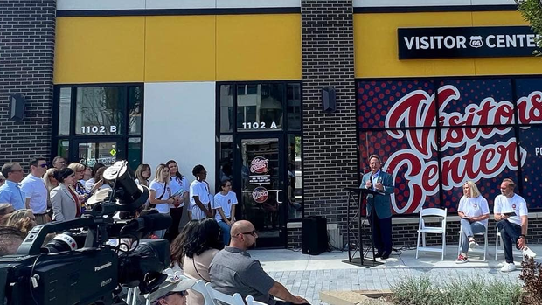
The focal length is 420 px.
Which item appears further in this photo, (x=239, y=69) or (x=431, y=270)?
(x=239, y=69)

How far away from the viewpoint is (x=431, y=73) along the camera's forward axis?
8.46m

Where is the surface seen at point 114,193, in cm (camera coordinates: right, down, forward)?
(-76, 20, 217)

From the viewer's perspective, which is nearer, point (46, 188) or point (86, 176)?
point (46, 188)

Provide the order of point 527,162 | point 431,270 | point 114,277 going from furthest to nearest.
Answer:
point 527,162 → point 431,270 → point 114,277

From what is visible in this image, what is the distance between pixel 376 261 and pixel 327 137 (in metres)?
2.61

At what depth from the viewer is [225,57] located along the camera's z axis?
8845mm

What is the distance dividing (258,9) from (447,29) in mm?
4016

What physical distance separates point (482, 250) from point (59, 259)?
7.87 m

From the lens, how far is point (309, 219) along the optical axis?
315 inches

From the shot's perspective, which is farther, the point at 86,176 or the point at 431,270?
the point at 86,176

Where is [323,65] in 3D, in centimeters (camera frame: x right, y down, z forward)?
(109, -181, 853)

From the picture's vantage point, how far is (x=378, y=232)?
7.57m

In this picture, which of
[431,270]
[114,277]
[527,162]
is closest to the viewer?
[114,277]

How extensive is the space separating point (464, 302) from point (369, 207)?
3.24 metres

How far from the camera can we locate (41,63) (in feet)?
29.4

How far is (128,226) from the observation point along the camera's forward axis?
2.06m

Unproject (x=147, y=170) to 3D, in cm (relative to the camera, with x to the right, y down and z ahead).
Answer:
(-217, 32, 780)

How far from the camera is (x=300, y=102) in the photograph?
873 cm

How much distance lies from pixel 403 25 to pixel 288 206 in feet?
14.9

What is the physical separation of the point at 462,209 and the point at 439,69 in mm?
3008

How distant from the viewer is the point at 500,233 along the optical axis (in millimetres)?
6760

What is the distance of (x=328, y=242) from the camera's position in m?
8.27
